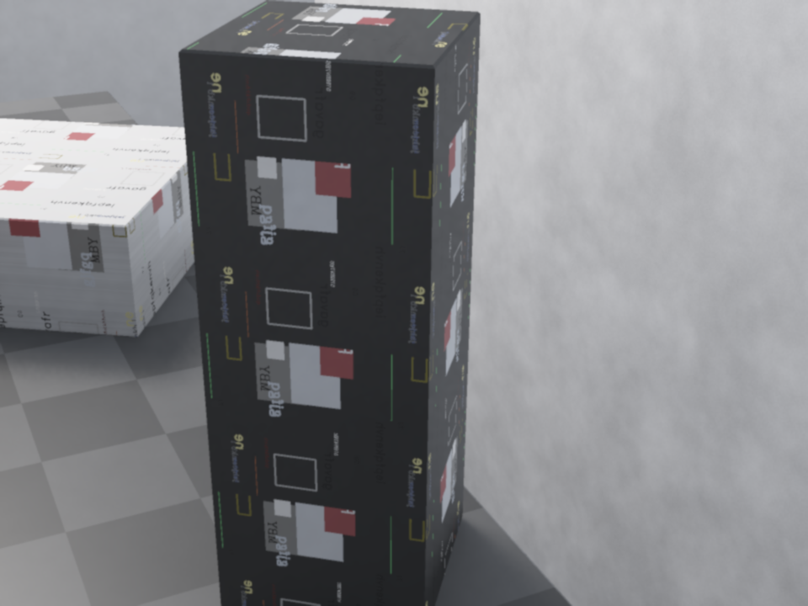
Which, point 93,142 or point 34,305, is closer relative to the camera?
point 34,305

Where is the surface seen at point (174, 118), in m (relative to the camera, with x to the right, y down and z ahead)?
(-0.635, -0.512, 3.198)

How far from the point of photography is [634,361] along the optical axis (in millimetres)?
704

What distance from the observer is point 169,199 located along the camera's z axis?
62.6cm

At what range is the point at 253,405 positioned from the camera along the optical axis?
364mm

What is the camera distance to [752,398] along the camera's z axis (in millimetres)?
610

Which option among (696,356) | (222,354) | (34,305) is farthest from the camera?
(696,356)

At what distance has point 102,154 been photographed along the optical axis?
2.173 feet

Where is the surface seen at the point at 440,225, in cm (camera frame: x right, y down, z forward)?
(1.1, -2.3, 33.8)

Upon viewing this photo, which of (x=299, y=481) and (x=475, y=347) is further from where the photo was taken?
(x=475, y=347)

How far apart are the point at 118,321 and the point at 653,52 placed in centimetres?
32.2

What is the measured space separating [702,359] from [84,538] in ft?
1.17

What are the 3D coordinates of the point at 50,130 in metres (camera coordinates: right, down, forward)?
(-0.215, -0.105, 0.702)

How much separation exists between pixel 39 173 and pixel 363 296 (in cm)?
35.4

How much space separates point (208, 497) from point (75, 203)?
201 millimetres

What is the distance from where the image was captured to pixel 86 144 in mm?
679

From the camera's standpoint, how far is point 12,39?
9.973 feet

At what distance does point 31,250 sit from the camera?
1.893 feet

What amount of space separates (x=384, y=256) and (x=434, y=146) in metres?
0.04

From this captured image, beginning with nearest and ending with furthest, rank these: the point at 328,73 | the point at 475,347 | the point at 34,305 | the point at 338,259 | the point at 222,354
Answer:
the point at 328,73 → the point at 338,259 → the point at 222,354 → the point at 34,305 → the point at 475,347

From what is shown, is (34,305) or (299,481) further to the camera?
(34,305)

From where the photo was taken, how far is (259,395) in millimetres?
362

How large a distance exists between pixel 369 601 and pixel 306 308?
109mm
